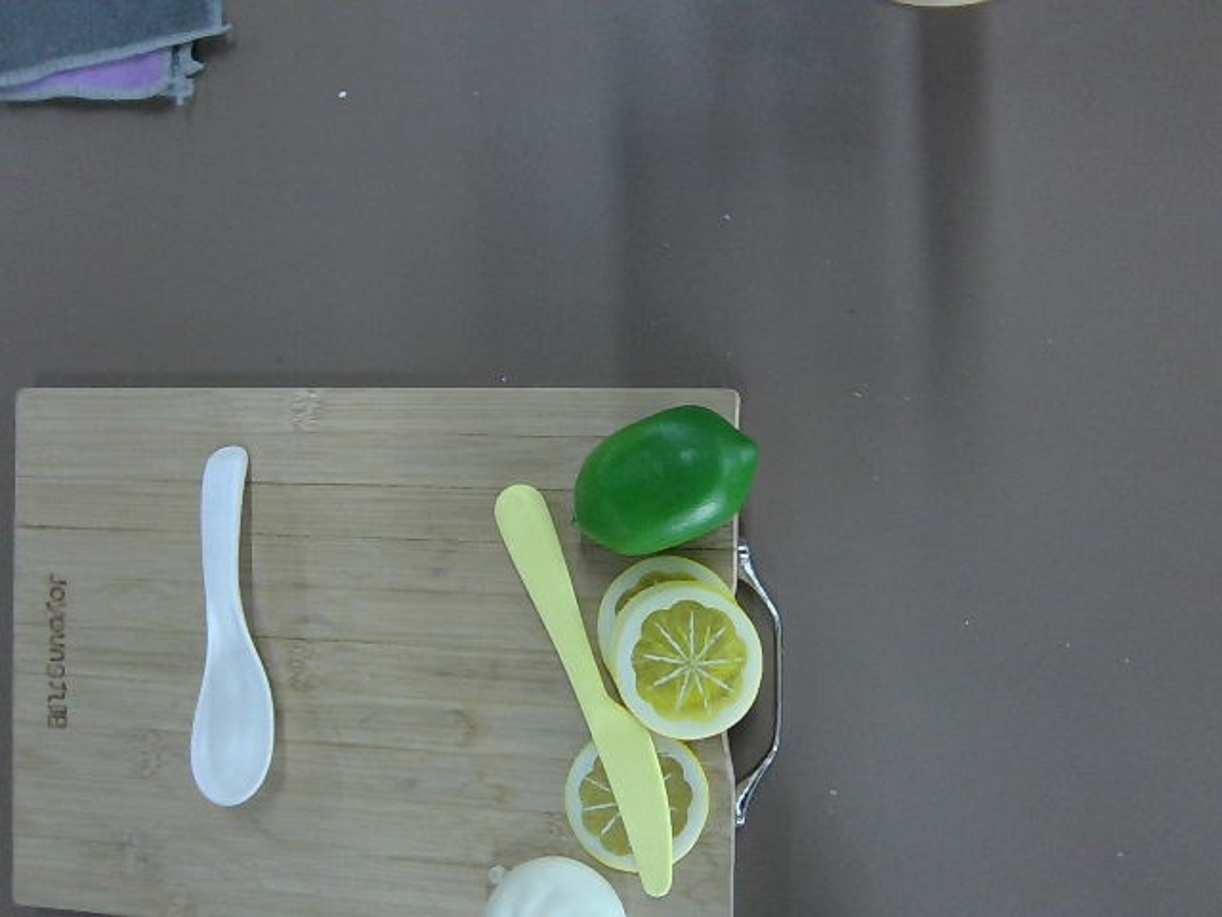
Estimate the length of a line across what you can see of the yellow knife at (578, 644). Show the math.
Real span ≈ 16.6 cm
Endpoints: (515, 486), (671, 872)
Span in the image = √((671 - 515)² + (872 - 486)²) = 416 px
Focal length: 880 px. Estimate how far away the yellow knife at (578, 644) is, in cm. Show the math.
Depth = focal length · real span / span in the image = 880 · 16.6 / 416 = 35.1 cm
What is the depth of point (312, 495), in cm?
38.1
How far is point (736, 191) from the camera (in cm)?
37.0
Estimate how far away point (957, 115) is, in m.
0.36
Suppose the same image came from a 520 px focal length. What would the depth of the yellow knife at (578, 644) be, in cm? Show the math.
Depth = focal length · real span / span in the image = 520 · 16.6 / 416 = 20.8 cm
